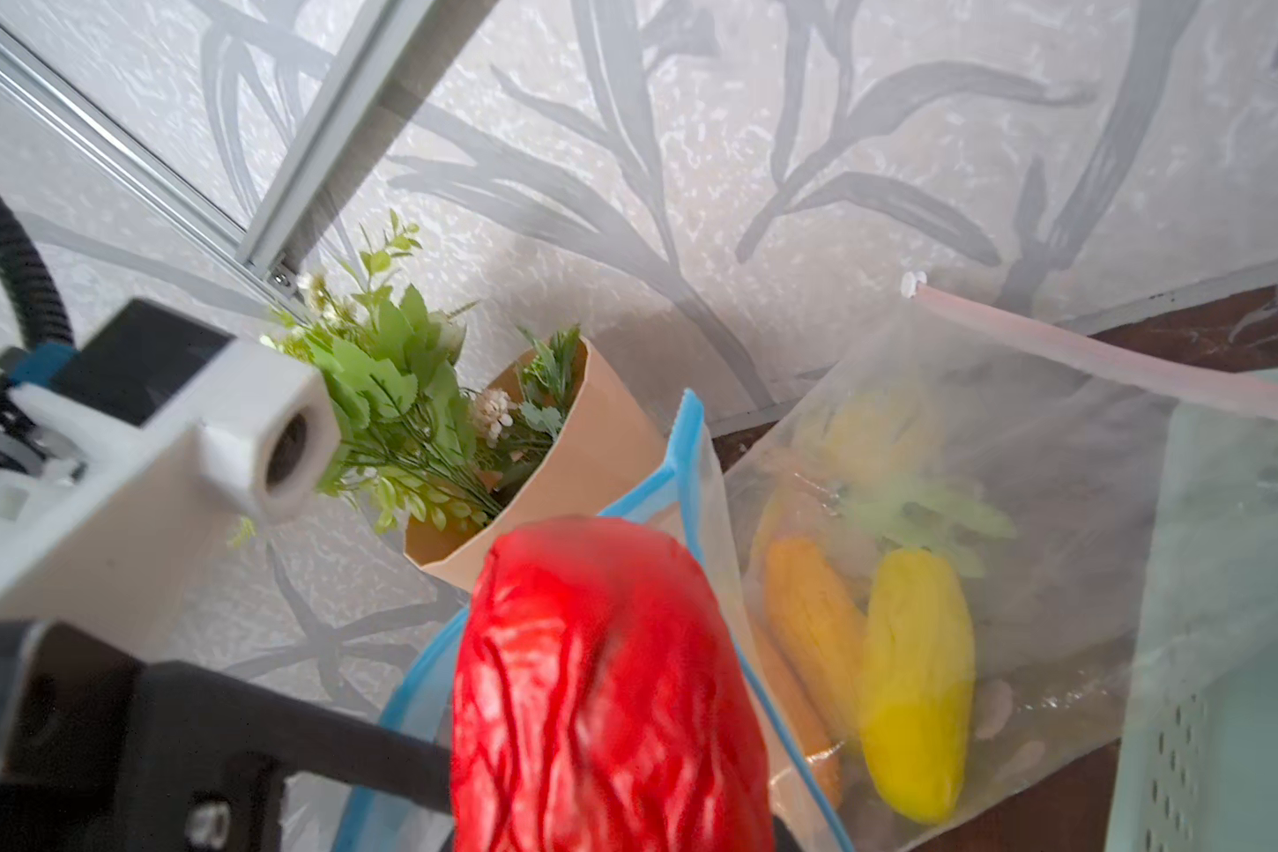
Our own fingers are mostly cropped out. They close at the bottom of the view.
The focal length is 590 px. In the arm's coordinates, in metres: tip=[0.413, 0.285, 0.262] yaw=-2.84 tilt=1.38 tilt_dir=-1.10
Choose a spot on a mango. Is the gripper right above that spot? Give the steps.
Mango: pixel (603, 745)
Spot straight below the gripper: (619, 836)
Offset right in the image ~ 0.018 m, ignoring height (the point only appears left of the landing spot because of the viewpoint)
Offset up in the image ~ -0.002 m
Image right, in the arm's axes = (cos(yaw), sin(yaw)) = (cos(-2.84), sin(-2.84)) = (-0.955, -0.297)
Image up, in the arm's axes = (-sin(yaw), cos(yaw)) = (0.297, -0.955)
Move = offset right * image right + offset up * image up = 0.018 * (-0.955, -0.297) + (-0.002) * (0.297, -0.955) = (-0.018, -0.003) m
Goal = tip + move = (0.413, 0.285) + (-0.018, -0.003) = (0.395, 0.282) m
Length of the move = sqrt((-0.018)**2 + (-0.003)**2) = 0.018 m
Lined up (within 0.02 m)? 0.018 < 0.02, so yes
